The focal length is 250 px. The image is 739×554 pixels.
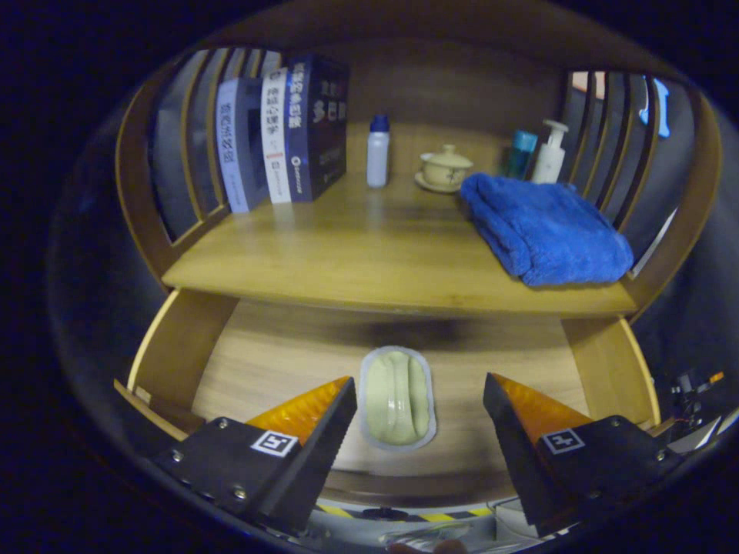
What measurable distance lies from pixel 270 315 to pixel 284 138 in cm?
27.6

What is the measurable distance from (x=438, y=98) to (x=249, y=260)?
1.353 feet

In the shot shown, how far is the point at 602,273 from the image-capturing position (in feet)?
0.56

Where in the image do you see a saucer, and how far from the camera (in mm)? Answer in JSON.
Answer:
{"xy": [434, 188], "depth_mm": 351}

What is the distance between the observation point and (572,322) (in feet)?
0.84

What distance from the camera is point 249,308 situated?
353mm

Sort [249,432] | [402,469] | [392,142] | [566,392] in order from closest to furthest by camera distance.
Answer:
1. [249,432]
2. [402,469]
3. [566,392]
4. [392,142]

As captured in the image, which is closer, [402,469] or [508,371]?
[402,469]

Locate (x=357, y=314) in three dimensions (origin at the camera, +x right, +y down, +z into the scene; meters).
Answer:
(-0.017, 0.057, 0.336)

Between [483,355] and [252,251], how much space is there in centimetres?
30.0

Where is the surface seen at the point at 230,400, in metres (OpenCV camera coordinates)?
(-0.178, 0.161, 0.234)

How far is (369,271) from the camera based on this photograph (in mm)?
222

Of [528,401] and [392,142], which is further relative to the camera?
[392,142]

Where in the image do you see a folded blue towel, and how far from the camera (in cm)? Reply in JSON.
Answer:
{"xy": [547, 229], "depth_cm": 17.7}

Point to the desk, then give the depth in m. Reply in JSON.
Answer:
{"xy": [356, 261], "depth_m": 0.233}

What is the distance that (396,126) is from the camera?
14.70 inches

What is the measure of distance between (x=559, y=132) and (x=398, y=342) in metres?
0.43

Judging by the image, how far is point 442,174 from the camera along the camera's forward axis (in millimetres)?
325

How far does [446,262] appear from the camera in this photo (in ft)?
0.74

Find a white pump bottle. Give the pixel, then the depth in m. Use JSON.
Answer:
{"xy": [550, 154], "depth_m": 0.275}

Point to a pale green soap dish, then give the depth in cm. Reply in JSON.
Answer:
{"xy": [396, 398], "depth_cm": 22.3}

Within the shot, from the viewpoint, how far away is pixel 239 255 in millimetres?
251

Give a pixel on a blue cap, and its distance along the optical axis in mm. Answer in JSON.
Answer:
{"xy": [379, 123], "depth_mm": 303}
